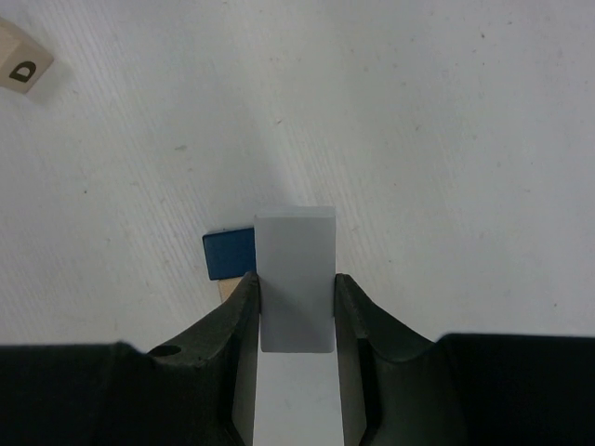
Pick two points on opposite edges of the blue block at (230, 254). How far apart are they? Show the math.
True size: about 2.9 cm
Edges: (227, 230), (234, 276)
Size in the image = sqrt((234 - 227)^2 + (276 - 230)^2) = 47 px
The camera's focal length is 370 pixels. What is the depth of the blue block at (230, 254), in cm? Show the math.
Distance = focal length * true size / size in the image = 370 * 2.9 / 47 = 22.8 cm
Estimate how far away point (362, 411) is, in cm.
7.0
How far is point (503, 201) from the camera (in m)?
0.252
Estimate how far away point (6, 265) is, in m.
0.232
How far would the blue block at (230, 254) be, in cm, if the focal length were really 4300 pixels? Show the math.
Distance = focal length * true size / size in the image = 4300 * 2.9 / 47 = 265.3 cm
